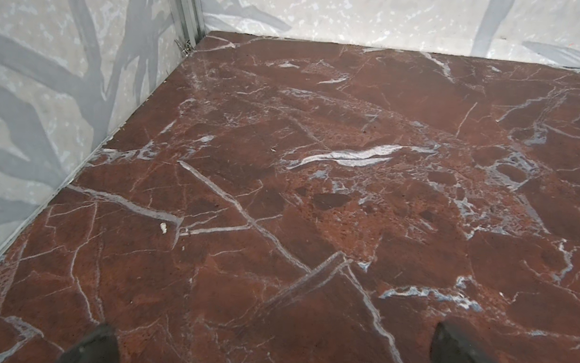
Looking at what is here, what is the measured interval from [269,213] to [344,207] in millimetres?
55

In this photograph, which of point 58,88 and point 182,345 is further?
point 58,88

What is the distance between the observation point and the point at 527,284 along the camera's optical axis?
0.20 m

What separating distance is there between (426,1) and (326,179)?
0.27 m

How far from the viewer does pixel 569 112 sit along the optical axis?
30.3 cm

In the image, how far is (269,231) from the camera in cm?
22.1

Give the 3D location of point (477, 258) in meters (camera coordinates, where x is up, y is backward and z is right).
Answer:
(-0.045, -0.209, 0.117)

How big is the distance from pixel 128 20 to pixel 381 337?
1.290 ft

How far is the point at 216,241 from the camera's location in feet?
0.71

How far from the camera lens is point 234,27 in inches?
17.77

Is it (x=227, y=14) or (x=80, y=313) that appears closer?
(x=80, y=313)

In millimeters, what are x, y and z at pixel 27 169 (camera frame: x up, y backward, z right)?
(10, -276, -240)

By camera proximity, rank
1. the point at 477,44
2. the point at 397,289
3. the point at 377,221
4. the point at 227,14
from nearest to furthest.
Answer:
the point at 397,289 → the point at 377,221 → the point at 477,44 → the point at 227,14

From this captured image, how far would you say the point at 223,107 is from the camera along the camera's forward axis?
12.28 inches

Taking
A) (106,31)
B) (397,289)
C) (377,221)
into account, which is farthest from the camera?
(106,31)

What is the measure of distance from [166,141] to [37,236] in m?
0.12

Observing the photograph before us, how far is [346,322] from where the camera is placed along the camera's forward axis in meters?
0.18

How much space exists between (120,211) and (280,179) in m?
0.12

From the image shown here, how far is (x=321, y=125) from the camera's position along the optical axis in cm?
29.4

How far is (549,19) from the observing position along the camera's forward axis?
36.1 centimetres

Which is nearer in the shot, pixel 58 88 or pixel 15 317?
pixel 15 317

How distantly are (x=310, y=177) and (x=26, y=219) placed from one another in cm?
26.5

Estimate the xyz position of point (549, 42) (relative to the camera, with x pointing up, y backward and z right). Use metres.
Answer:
(0.152, -0.376, 0.300)
